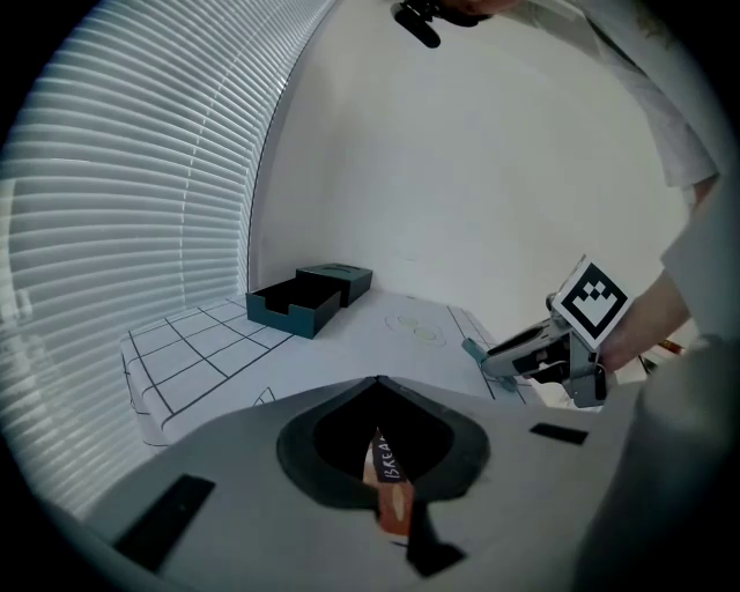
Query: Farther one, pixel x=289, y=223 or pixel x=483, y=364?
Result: Pixel x=289, y=223
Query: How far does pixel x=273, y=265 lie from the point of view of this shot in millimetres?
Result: 454 mm
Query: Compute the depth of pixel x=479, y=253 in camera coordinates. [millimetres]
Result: 524 mm
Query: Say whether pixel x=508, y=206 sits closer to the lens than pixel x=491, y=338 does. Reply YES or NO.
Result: NO
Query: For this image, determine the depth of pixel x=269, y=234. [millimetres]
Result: 420 mm
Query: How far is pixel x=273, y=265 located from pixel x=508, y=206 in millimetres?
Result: 779 mm
